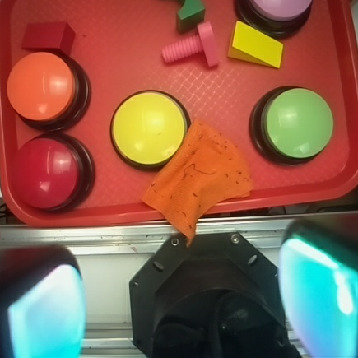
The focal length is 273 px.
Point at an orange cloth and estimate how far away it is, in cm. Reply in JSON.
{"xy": [198, 179], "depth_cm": 26.6}
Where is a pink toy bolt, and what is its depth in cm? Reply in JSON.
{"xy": [191, 47], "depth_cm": 28.6}
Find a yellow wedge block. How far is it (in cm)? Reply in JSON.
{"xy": [253, 47], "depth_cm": 28.9}
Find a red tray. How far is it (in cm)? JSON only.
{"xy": [116, 53], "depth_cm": 30.6}
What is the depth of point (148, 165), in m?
0.28
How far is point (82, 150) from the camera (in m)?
0.29
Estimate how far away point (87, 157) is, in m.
0.29
